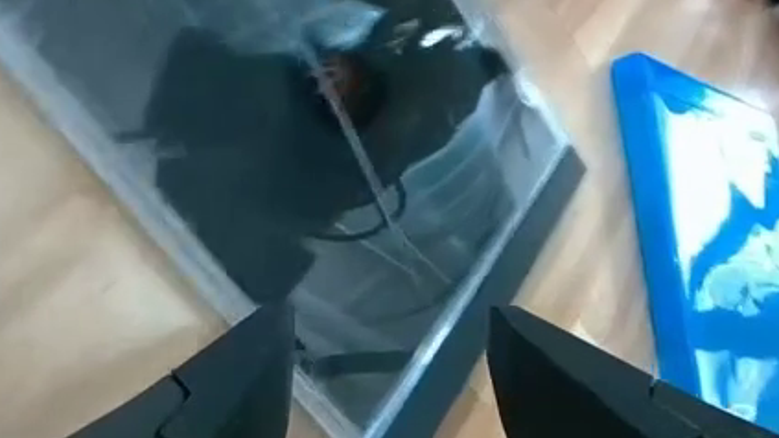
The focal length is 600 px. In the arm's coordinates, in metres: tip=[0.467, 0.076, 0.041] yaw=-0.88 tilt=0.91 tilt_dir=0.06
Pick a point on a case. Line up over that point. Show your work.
Case: pixel (389, 427)
Where the gripper would land: (307, 353)
Error right in the image ≈ 0.025 m
Error up in the image ≈ -0.015 m
Image right, in the arm's axes = (cos(yaw), sin(yaw)) = (cos(-0.88), sin(-0.88)) = (0.637, -0.771)
Image up, in the arm's axes = (-sin(yaw), cos(yaw)) = (0.771, 0.637)
Move = error right × image right + error up × image up = 0.025 × (0.637, -0.771) + (-0.015) × (0.771, 0.637) = (0.004, -0.029) m
Goal = tip + move = (0.467, 0.076) + (0.004, -0.029) = (0.471, 0.047) m
Length of the move = √(0.004² + (-0.029)²) = 0.029 m
Lined up before the move (within 0.02 m)? 0.029 ≥ 0.02, so no
